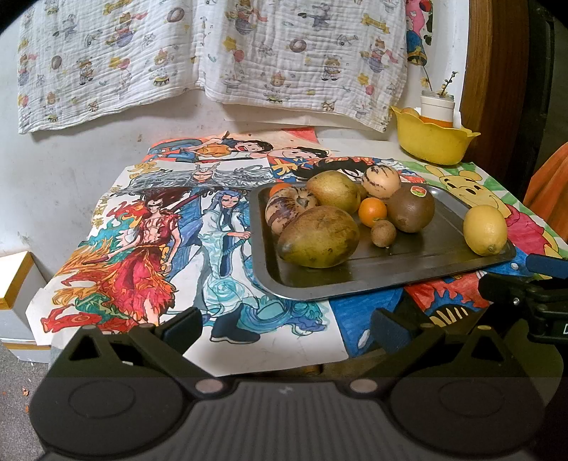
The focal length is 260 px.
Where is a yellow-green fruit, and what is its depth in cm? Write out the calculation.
Pixel: (322, 237)
Edges: (283, 230), (358, 242)
Span in the image = √((358 − 283)² + (242 − 230)²) = 76 px
Physical span ≈ 6.1 cm
Depth = focal length × physical span ÷ span in the image = 260 × 6.1 ÷ 76 = 20.9 cm
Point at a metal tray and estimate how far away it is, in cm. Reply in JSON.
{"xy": [436, 251], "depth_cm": 25.4}
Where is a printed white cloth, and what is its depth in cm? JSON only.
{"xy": [355, 47], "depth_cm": 44.0}
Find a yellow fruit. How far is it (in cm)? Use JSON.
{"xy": [484, 223], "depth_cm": 21.9}
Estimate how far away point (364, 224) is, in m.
0.28
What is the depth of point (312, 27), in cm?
40.7
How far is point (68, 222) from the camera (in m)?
0.56
